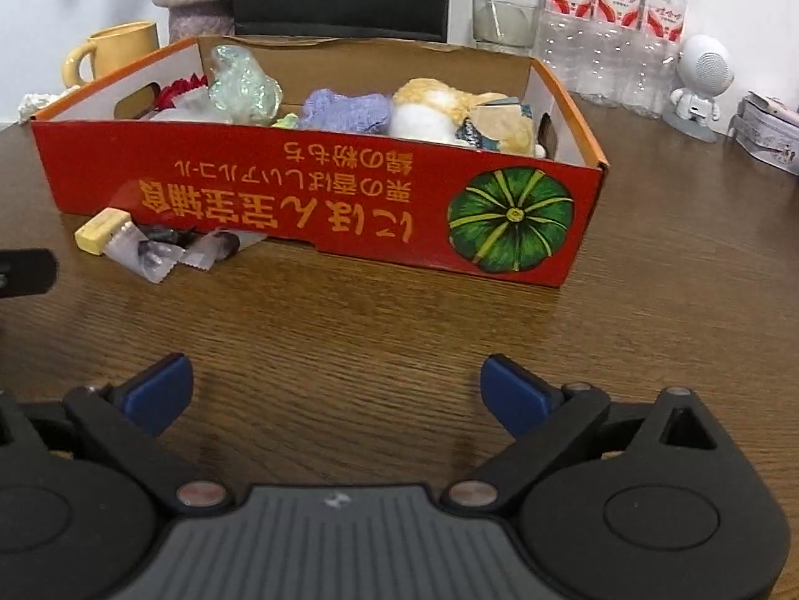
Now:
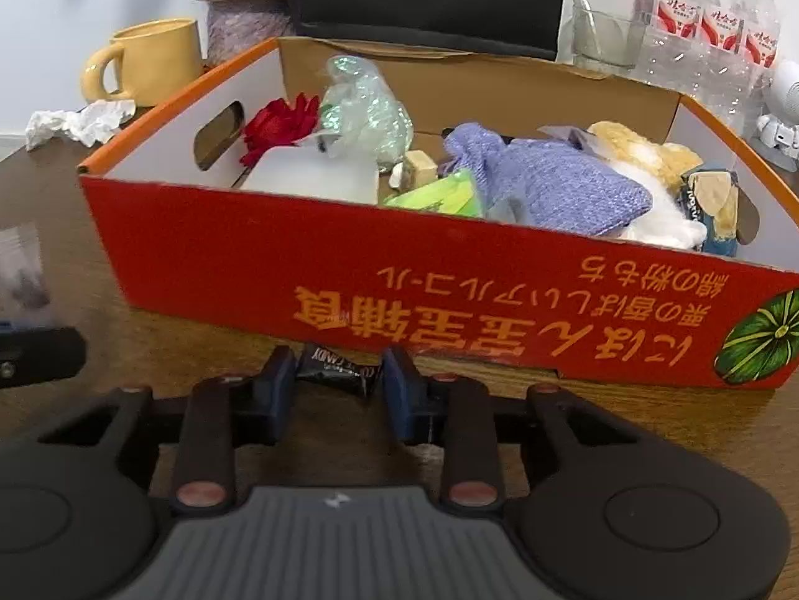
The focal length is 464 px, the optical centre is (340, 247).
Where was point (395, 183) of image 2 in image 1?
hidden
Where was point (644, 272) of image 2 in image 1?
[332, 152]
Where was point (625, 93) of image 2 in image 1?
[480, 62]
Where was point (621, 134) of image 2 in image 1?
[425, 85]
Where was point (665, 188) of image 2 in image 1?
[452, 121]
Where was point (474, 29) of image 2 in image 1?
[372, 22]
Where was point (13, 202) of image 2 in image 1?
[3, 160]
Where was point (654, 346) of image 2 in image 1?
[377, 220]
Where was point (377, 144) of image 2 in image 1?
[248, 106]
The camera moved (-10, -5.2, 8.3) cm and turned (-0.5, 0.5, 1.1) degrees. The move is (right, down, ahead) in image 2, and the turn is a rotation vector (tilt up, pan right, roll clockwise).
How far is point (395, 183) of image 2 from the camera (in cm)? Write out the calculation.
In image 1: hidden, so can't triangulate
Depth ≈ 26.0 cm
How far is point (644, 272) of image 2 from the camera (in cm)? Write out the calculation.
In image 1: (332, 152)
Lens distortion: too large to triangulate
Depth ≈ 12.1 cm
